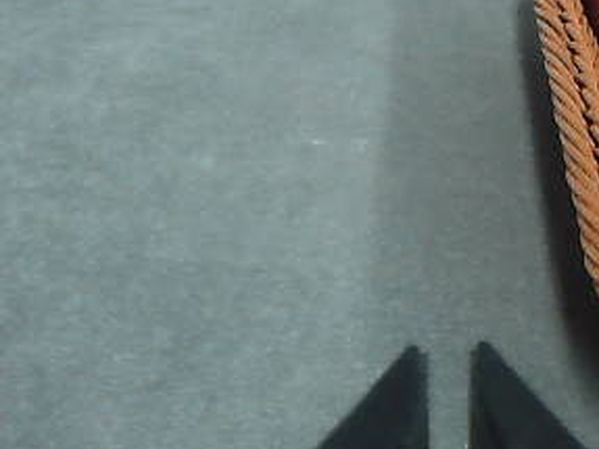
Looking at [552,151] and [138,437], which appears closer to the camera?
[138,437]

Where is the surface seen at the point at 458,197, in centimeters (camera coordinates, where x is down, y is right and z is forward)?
(-0.9, 5.7, 33.8)

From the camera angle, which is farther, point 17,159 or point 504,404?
point 17,159

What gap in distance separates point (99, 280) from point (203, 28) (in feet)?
0.58

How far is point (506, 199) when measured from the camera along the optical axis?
0.34 meters

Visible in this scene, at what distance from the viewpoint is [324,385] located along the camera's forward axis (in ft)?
0.90

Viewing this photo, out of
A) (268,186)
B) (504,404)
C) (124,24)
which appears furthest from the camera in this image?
(124,24)

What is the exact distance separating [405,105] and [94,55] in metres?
0.14

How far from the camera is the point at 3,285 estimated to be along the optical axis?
0.31m

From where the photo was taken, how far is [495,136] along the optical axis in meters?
0.37

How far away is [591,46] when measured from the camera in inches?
13.41

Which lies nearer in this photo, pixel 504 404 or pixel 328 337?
pixel 504 404

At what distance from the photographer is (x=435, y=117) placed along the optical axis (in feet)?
1.25

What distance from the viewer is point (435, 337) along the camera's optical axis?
0.933ft

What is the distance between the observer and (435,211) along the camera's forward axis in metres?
0.33

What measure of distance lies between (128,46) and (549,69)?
0.21m

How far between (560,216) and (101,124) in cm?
18.2

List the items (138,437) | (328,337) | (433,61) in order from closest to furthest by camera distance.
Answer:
(138,437), (328,337), (433,61)

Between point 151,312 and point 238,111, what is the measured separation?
0.12 m

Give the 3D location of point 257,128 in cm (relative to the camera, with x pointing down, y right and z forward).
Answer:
(-3.8, -1.6, 37.9)

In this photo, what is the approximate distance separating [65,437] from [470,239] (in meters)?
0.14

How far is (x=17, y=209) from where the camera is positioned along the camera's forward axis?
34.3cm

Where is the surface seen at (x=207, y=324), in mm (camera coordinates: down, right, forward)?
(30, -27, 295)
